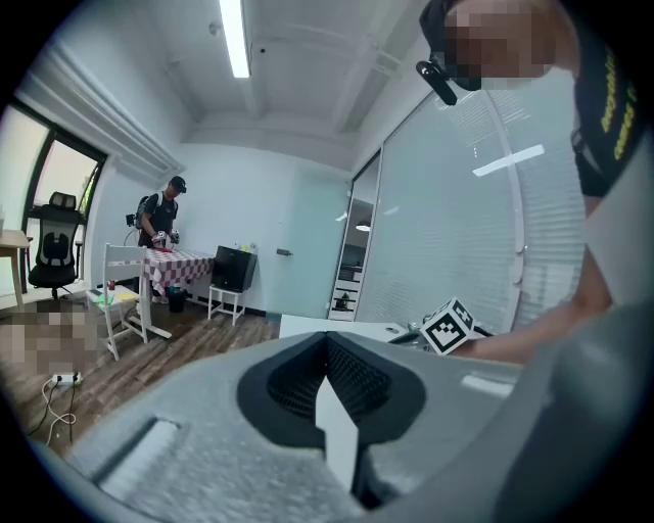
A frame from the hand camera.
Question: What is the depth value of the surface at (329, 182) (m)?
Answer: Its depth is about 2.257 m.

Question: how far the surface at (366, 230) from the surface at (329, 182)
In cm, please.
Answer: About 94.4 cm.

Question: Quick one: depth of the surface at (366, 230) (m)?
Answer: The surface at (366, 230) sits about 2.206 m away.

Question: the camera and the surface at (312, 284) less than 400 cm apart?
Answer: yes

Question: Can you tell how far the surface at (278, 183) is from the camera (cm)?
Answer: Roughly 210.2 cm.

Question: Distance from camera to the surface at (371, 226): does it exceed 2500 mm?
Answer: no

